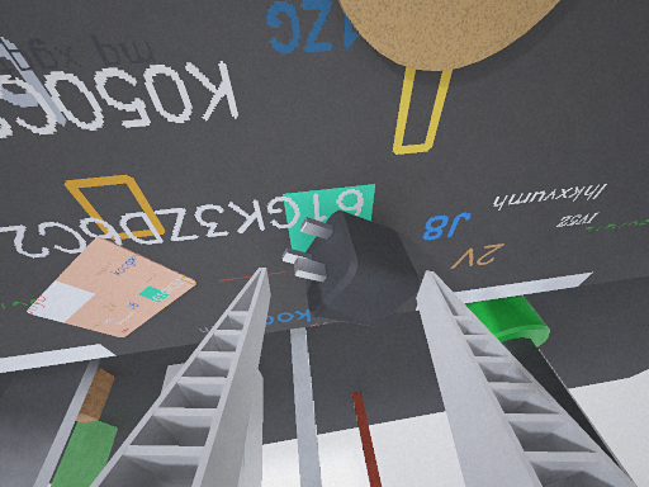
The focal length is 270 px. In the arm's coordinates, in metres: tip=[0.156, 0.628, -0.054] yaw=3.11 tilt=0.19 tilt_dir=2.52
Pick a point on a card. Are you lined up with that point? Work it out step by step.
Card: at (110, 289)
Going straight down, the gripper lands at: (344, 283)
Error right in the picture: about -0.126 m
Error up in the picture: about -0.040 m
Picture right, in the arm's axes = (cos(yaw), sin(yaw)) = (cos(3.11), sin(3.11)) = (-1.000, 0.032)
Picture up, in the arm's axes = (-sin(yaw), cos(yaw)) = (-0.032, -1.000)
Move = error right * picture right + error up * picture up = -0.126 * (-1.000, 0.032) + (-0.040) * (-0.032, -1.000) = (0.127, 0.036) m
Goal = tip + move = (0.156, 0.628) + (0.127, 0.036) = (0.283, 0.664) m
Length of the move = sqrt(0.127^2 + 0.036^2) = 0.132 m
Lined up (within 0.02 m)? 0.132 >= 0.02, so no
